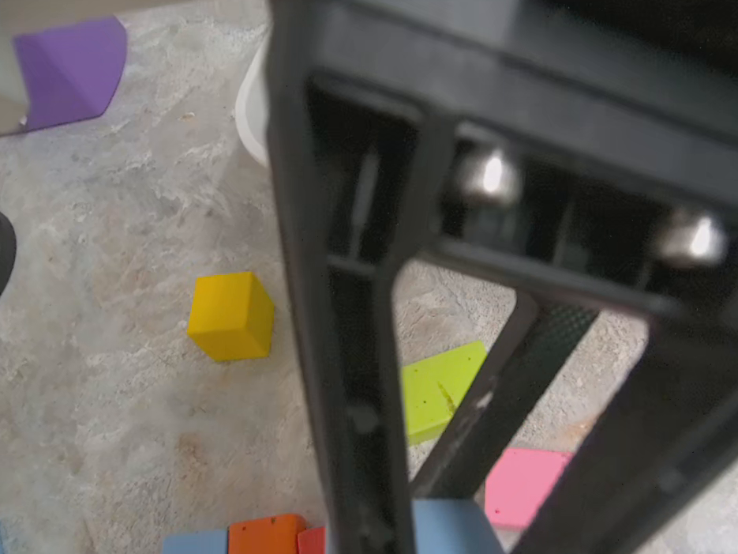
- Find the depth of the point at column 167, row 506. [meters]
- 0.239 m
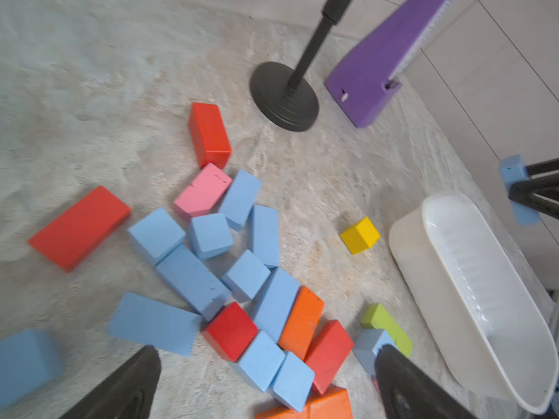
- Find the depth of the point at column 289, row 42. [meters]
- 0.430 m
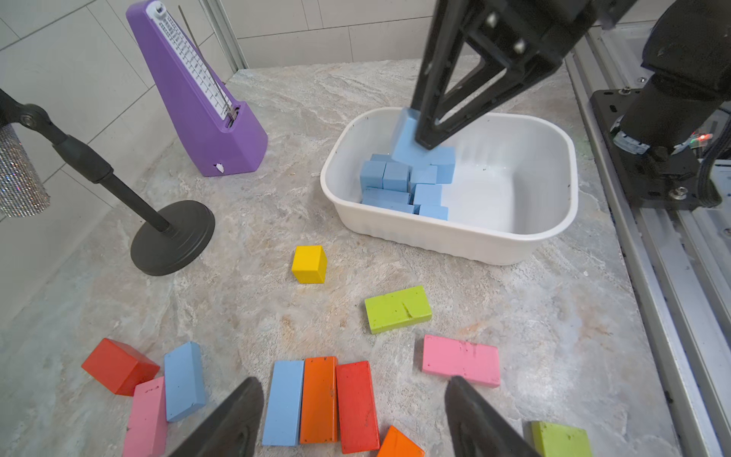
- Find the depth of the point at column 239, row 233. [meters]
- 0.344 m
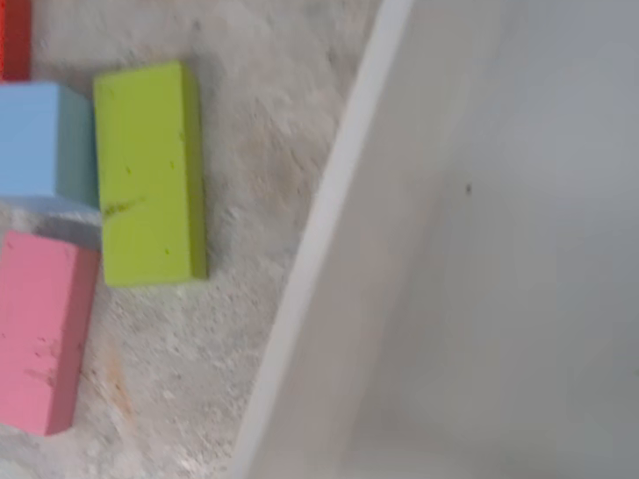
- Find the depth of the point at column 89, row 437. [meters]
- 0.194 m
